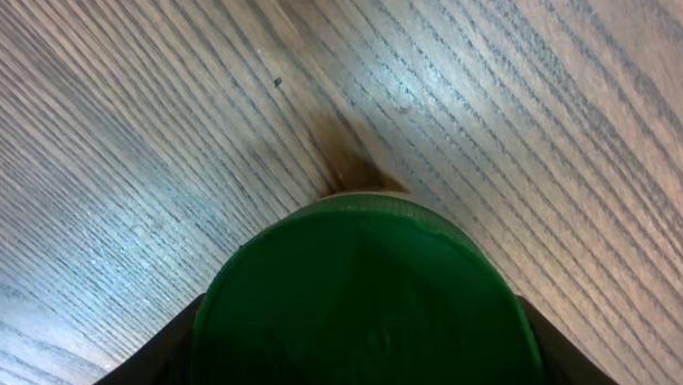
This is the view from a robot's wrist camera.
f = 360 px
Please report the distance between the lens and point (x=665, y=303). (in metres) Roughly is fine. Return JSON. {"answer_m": 0.18}
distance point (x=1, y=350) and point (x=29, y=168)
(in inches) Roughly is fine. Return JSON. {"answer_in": 4}
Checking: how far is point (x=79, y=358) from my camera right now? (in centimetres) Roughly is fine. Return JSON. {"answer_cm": 17}
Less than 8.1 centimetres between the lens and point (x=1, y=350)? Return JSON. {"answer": false}
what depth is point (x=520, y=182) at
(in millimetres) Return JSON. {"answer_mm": 156}
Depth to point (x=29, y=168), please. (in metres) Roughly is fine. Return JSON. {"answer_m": 0.14}
